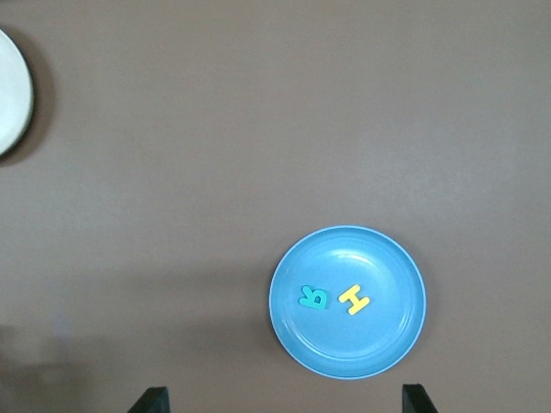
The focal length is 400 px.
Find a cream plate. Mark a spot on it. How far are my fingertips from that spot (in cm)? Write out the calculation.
Where the fingertips would meet: pixel (286, 391), depth ≈ 16.4 cm
Cream plate: pixel (0, 90), depth ≈ 53.9 cm
Forward = object depth - fingertip depth = 53.9 - 16.4 = 37.5 cm
Right of the fingertips ≈ -41.9 cm
Down from the fingertips ≈ -27.5 cm
Distance = √(forward² + right² + down²) = √(37.5² + (-41.9)² + (-27.5)²) = 62.6 cm
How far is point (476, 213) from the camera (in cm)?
50.2
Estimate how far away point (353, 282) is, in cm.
51.5
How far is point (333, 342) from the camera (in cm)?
52.0
